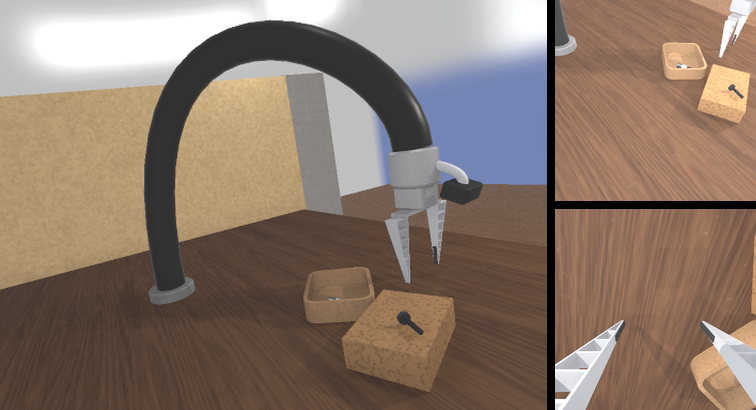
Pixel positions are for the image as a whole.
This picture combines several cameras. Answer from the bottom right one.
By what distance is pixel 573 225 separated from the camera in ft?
0.379

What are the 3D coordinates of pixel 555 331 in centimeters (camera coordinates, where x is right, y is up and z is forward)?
(-13.2, -2.8, 15.4)

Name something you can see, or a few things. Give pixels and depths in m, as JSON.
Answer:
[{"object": "tray", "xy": [724, 379], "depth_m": 0.187}]

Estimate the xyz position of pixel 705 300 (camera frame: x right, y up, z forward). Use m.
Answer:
(0.062, 0.011, 0.145)

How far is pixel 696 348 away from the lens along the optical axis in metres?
0.169

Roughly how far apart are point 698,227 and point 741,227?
0.146ft

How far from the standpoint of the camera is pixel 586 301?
142mm

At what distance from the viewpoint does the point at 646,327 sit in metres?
0.156

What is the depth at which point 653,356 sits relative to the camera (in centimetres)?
17.2

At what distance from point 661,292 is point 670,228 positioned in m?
0.065

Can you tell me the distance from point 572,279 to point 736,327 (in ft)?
0.697

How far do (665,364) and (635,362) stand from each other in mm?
45

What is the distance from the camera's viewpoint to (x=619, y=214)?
113 mm

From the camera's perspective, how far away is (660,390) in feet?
0.644

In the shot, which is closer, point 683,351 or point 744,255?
point 744,255

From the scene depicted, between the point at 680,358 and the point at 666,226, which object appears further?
the point at 680,358

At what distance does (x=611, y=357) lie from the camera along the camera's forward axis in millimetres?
171

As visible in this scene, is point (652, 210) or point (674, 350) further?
point (674, 350)
